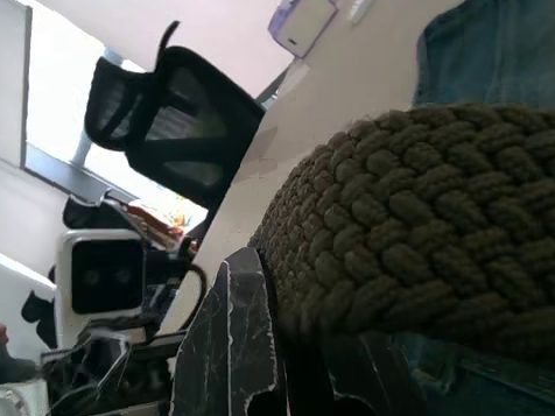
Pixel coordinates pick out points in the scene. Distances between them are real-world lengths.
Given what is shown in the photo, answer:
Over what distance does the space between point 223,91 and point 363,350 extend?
99.2 cm

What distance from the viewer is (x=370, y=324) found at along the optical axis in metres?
0.059

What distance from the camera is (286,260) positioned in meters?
0.073

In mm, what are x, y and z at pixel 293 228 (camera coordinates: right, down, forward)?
(3, 4, 76)

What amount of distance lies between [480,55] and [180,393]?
0.988 feet

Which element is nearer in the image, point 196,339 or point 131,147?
point 196,339

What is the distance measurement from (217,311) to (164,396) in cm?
15.4

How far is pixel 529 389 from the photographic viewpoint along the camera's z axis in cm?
15.4

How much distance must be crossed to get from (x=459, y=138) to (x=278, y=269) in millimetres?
34

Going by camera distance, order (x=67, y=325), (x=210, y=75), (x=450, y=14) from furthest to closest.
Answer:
(x=210, y=75)
(x=450, y=14)
(x=67, y=325)

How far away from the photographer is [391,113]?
2.80 inches

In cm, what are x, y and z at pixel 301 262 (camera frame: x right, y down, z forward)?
(0.4, 0.8, 6.9)

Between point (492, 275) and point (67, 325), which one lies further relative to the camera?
point (67, 325)

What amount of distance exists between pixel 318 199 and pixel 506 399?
13.1 centimetres

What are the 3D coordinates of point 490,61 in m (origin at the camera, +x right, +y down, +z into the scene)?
(0.129, -0.089, 0.286)

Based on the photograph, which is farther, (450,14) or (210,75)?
(210,75)

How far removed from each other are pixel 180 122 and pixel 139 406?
1.027 metres

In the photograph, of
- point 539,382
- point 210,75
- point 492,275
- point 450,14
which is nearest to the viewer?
point 492,275

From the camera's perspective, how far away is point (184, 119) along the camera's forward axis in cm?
114.1

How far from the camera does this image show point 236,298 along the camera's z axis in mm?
70

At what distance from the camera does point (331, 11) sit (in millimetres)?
720

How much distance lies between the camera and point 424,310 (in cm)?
5.7

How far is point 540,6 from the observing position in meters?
0.271
